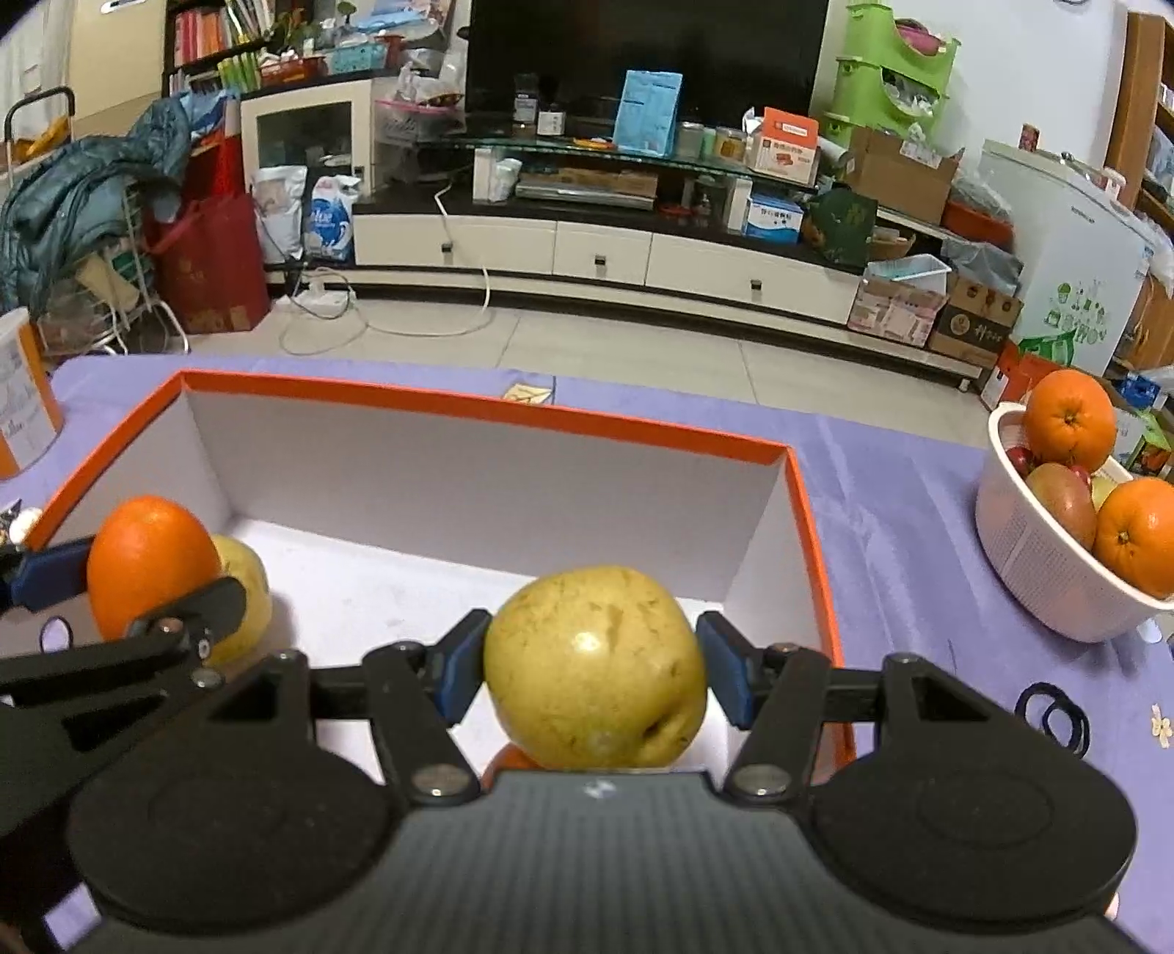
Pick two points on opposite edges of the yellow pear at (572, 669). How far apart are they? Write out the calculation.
Physical span ≈ 5.0 cm
Edges: (484, 676), (703, 660)
Span in pixels = √((703 - 484)² + (676 - 660)²) = 220 px
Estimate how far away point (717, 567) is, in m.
0.253
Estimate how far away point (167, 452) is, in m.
0.206
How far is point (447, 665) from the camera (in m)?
0.102
